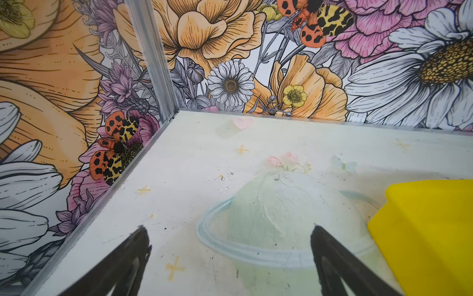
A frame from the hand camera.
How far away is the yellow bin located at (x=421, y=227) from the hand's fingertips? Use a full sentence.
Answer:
The straight-line distance between the gripper tips and the yellow bin located at (x=421, y=227) is 0.191 metres.
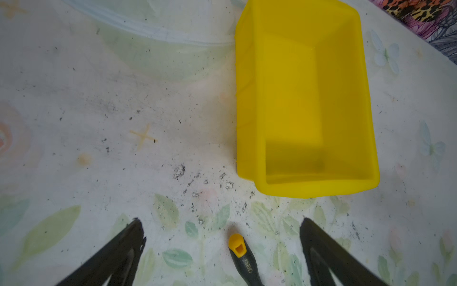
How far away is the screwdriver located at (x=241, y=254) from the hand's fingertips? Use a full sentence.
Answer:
The straight-line distance between the gripper tips and the screwdriver located at (x=241, y=254) is 0.126 metres.
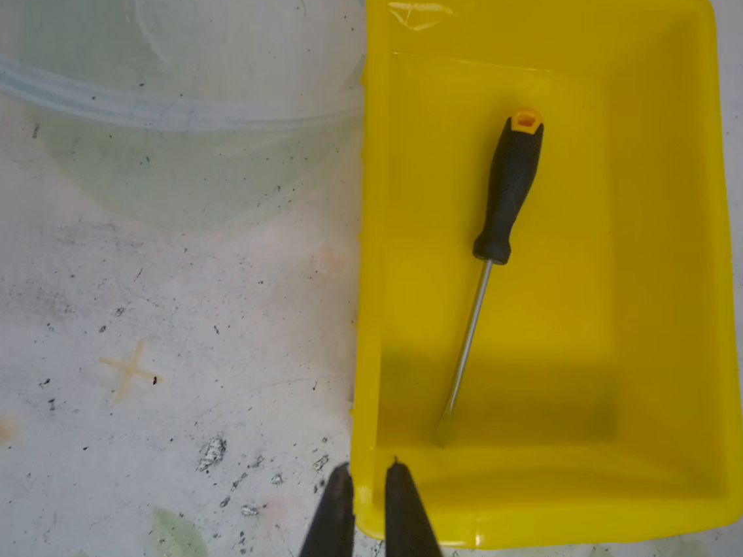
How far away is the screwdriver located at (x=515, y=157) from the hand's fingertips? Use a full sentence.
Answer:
The straight-line distance between the gripper tips and the screwdriver located at (x=515, y=157) is 0.200 metres.
